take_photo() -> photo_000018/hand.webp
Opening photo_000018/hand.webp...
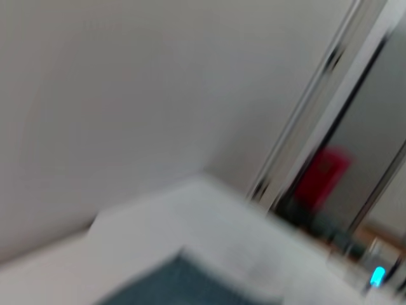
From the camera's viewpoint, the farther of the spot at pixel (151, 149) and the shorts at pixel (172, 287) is the spot at pixel (151, 149).
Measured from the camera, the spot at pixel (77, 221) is twenty-two inches away.
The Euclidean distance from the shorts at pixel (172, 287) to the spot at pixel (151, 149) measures nine inches.
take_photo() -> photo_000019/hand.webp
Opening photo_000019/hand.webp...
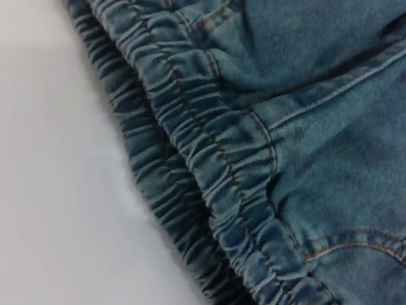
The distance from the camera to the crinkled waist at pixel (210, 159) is eight inches.
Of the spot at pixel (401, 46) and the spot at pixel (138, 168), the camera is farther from the spot at pixel (401, 46).
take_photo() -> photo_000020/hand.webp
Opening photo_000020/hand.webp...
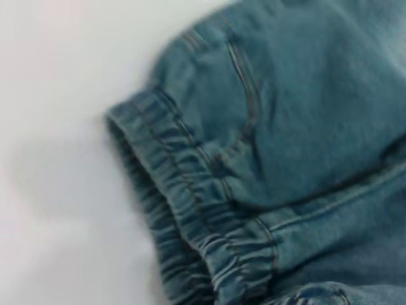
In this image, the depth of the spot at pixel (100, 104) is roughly eleven inches.
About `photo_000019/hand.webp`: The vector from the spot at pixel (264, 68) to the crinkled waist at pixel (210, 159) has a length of three inches.
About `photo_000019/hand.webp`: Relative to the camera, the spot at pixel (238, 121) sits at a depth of eight inches.
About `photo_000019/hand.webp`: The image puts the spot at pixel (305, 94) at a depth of nine inches.
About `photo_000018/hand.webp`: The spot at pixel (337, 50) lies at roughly fifty-one inches from the camera.
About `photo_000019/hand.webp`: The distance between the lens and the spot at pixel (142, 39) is eight inches.
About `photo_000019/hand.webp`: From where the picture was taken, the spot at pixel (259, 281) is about eight inches away.
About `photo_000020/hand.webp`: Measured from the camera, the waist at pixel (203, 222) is ten inches away.
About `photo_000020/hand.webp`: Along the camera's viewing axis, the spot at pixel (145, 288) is ten inches out.
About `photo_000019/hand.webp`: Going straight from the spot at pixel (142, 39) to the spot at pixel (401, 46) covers six inches.
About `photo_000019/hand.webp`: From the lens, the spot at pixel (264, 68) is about nine inches away.
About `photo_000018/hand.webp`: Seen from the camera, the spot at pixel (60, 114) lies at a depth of seventeen inches.
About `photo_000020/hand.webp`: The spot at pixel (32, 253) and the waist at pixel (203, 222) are four inches apart.
